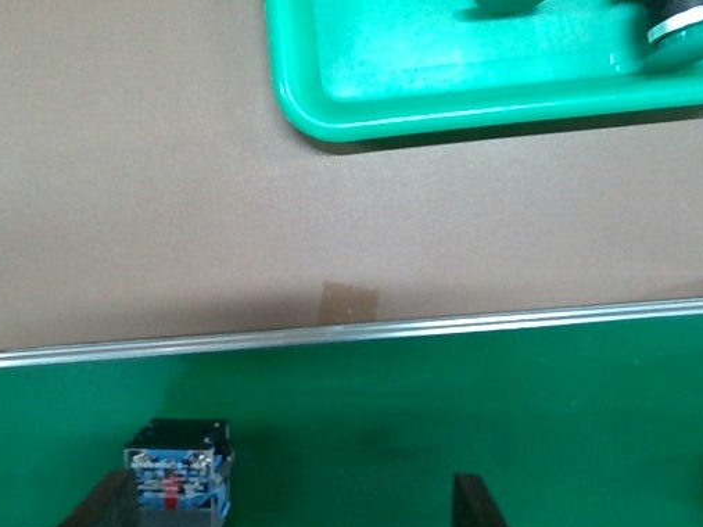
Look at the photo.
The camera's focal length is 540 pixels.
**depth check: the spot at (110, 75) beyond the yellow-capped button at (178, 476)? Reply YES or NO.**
YES

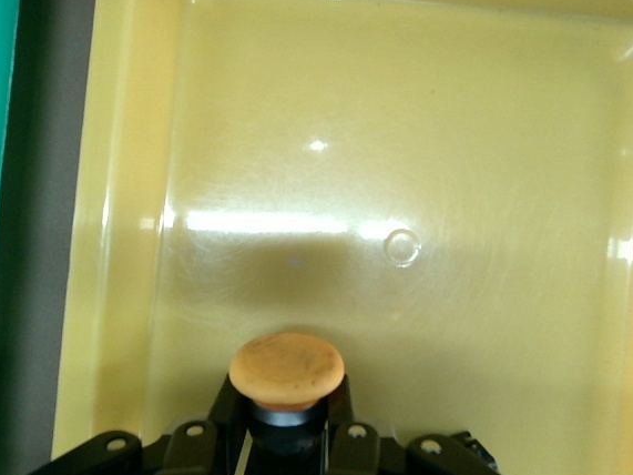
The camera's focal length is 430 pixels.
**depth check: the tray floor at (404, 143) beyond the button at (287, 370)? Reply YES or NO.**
YES

